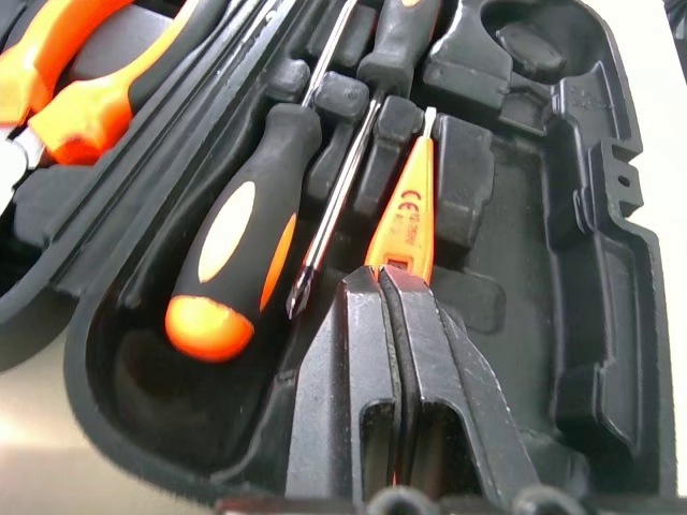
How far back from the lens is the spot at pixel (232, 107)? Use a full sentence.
Along the camera's viewing axis, the spot at pixel (232, 107) is 5.2 inches out.
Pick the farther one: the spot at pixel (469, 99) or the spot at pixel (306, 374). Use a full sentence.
Comparing how far the spot at pixel (469, 99) and the spot at pixel (306, 374) are from the camera, the farther is the spot at pixel (469, 99).
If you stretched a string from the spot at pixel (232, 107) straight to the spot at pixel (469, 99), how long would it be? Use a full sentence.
Measured point to point, the spot at pixel (232, 107) and the spot at pixel (469, 99) are 3.8 inches apart.
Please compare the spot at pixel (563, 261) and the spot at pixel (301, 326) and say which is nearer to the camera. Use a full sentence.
Between the spot at pixel (563, 261) and the spot at pixel (301, 326), the one more in the foreground is the spot at pixel (301, 326).
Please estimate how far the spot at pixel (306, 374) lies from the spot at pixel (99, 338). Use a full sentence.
From the spot at pixel (306, 374) to the spot at pixel (99, 338) it is 2.2 inches.
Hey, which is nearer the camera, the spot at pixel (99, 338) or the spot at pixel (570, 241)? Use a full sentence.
Of the spot at pixel (570, 241) and the spot at pixel (99, 338), the one nearer the lens is the spot at pixel (99, 338).
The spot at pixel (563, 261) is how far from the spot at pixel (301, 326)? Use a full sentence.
Going straight from the spot at pixel (301, 326) to the spot at pixel (563, 261) covers 3.8 inches.
